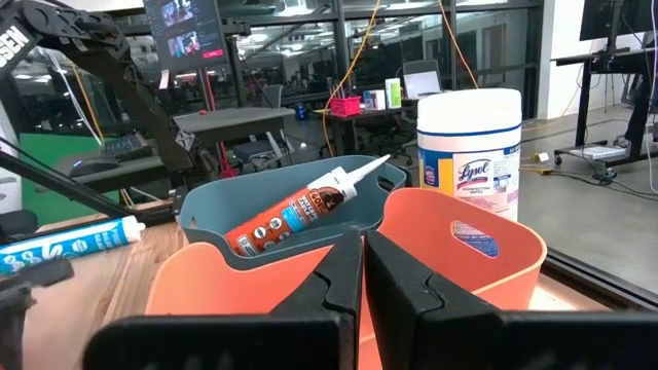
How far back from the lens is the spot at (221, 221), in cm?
49.8
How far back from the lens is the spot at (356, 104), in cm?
296.9
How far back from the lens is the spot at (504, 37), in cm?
499.1
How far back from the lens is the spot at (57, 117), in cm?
351.2
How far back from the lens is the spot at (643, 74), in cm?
262.6
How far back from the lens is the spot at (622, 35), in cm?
278.3
